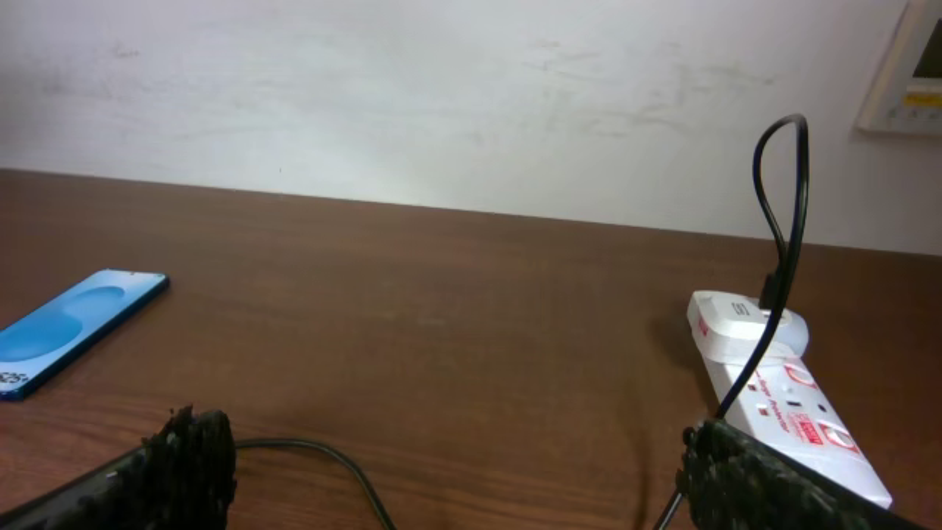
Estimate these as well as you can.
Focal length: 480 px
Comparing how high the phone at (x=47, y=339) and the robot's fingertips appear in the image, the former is higher.
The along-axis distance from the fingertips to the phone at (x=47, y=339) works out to 234 mm.
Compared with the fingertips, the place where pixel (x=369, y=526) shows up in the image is lower.
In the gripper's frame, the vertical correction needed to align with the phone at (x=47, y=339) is 134 mm down.
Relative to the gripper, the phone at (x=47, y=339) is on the left.
